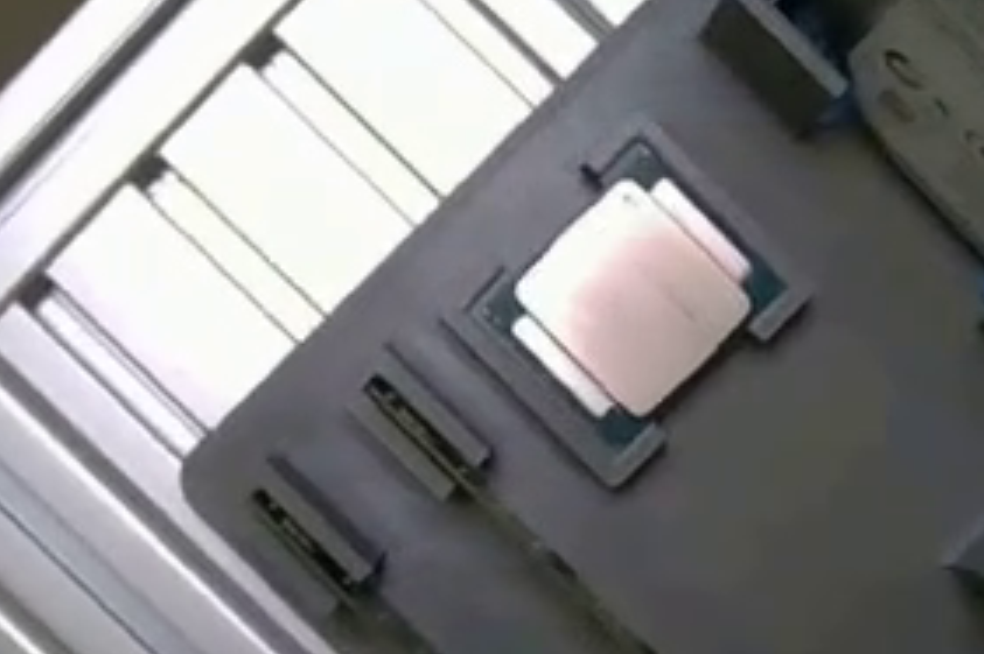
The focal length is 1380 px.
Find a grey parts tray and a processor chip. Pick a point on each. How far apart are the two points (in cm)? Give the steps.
Grey parts tray: pixel (698, 599), depth ≈ 32.3 cm
Processor chip: pixel (639, 292), depth ≈ 30.6 cm
Difference across the image ≈ 7.2 cm
Depth difference = 32.3 - 30.6 = 1.7 cm
Total distance = sqrt(difference across the image^2 + depth difference^2) = sqrt(7.2^2 + 1.7^2) = 7.4 cm
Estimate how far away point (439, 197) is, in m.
0.330
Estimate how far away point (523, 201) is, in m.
0.321
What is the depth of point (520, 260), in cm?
31.9
